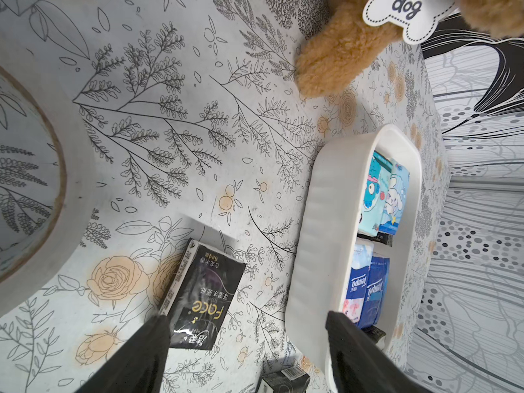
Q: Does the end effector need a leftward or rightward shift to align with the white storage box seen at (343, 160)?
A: right
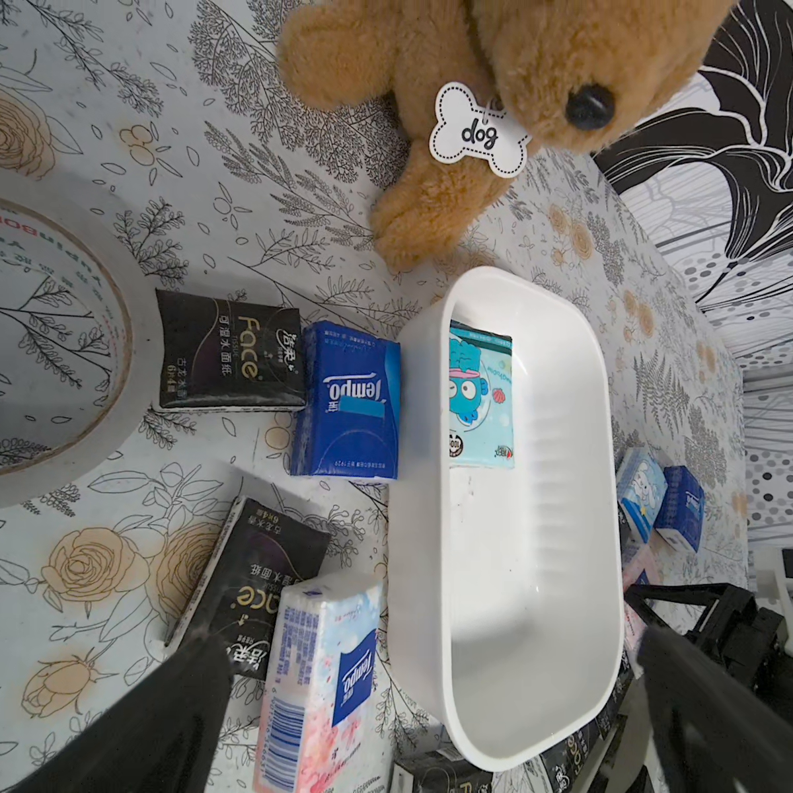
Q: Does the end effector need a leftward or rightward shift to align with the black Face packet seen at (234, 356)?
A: left
